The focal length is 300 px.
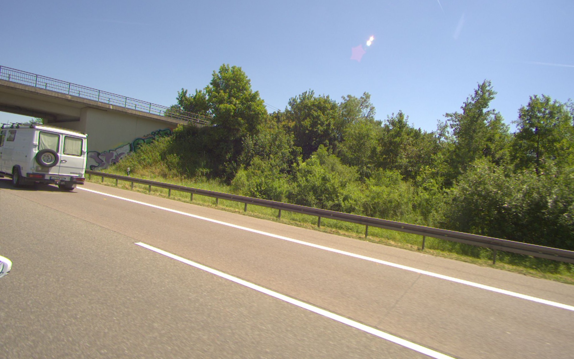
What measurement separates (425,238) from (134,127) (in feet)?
105

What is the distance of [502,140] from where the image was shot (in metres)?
23.1

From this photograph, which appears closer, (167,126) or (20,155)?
(20,155)

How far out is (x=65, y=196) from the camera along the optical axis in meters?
11.8

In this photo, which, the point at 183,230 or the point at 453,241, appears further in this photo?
the point at 453,241

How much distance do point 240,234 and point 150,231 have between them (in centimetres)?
234

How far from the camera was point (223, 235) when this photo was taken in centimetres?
807

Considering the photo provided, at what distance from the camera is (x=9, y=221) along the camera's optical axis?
21.2ft

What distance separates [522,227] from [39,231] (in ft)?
49.0

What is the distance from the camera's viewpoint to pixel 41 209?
26.9 feet

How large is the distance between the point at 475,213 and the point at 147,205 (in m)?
14.0

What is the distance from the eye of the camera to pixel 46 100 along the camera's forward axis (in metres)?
28.1

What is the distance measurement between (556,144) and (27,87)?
42.4m

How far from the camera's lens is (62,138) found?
468 inches

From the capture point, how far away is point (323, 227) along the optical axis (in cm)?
1282

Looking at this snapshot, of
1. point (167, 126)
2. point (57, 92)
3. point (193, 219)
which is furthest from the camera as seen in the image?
point (167, 126)

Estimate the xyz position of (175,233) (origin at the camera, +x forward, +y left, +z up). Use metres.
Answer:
(7.41, 2.82, -1.11)

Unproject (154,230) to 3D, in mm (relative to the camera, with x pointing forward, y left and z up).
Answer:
(7469, 3384, -1040)

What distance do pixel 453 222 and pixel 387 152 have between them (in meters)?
16.6

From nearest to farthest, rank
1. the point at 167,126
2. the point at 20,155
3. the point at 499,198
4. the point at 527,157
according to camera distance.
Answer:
the point at 499,198, the point at 20,155, the point at 527,157, the point at 167,126

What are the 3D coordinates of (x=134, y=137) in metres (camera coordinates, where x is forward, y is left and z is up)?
(32.27, 16.88, 5.25)

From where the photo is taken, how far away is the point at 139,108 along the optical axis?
3418 cm

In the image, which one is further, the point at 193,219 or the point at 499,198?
the point at 499,198
